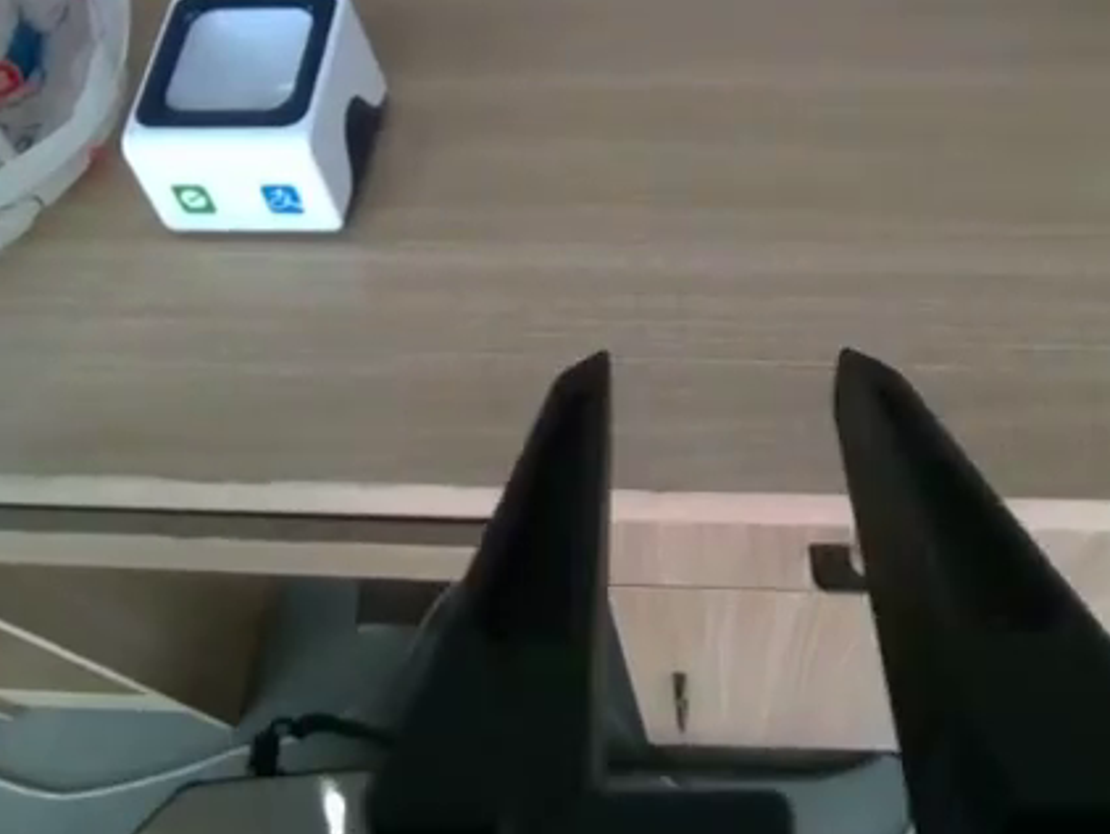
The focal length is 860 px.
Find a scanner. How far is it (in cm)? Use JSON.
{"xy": [251, 138], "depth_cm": 39.9}
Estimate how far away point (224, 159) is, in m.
0.41
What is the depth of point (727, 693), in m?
0.75
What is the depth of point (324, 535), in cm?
46.1
